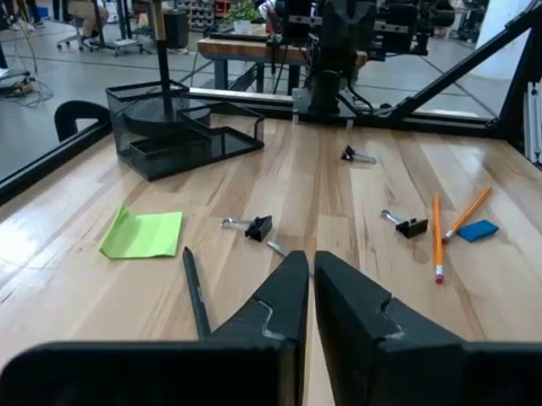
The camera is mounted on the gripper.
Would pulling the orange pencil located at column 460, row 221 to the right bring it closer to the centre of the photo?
No.
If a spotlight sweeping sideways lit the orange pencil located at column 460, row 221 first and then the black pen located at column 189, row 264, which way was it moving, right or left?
Left.
